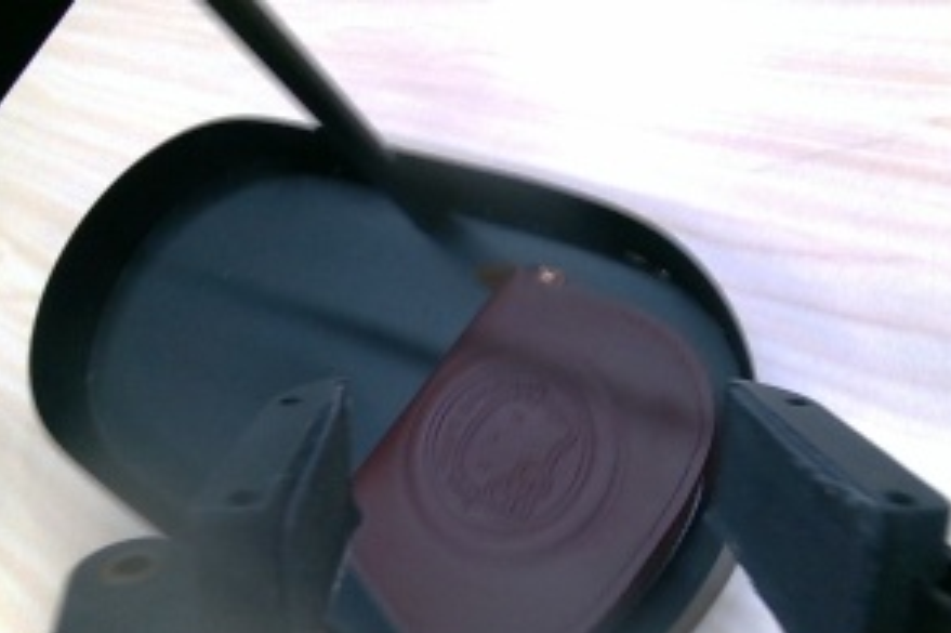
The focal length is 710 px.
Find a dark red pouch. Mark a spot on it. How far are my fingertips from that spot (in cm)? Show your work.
Where the fingertips would meet: pixel (528, 430), depth: about 11.2 cm
Dark red pouch: pixel (540, 488), depth: about 18.3 cm
Ahead = object depth - fingertip depth = 18.3 - 11.2 = 7.1 cm
Right of the fingertips: about 0.9 cm
Down from the fingertips: about 1.9 cm
Distance = sqrt(ahead^2 + right^2 + down^2) = sqrt(7.1^2 + 0.9^2 + 1.9^2) = 7.4 cm
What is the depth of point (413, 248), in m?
0.265
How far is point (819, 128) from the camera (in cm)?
22.2
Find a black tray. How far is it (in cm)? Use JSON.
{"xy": [160, 306], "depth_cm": 31.3}
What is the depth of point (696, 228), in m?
0.226
